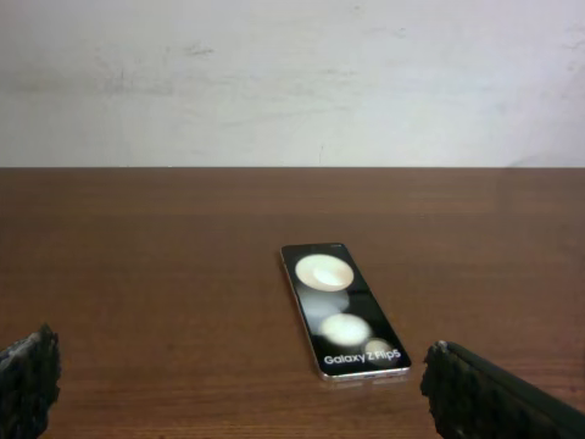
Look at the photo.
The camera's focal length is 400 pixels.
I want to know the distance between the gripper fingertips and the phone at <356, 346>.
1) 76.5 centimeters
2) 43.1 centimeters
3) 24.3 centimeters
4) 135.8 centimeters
3
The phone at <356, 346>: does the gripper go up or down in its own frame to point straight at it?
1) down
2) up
1
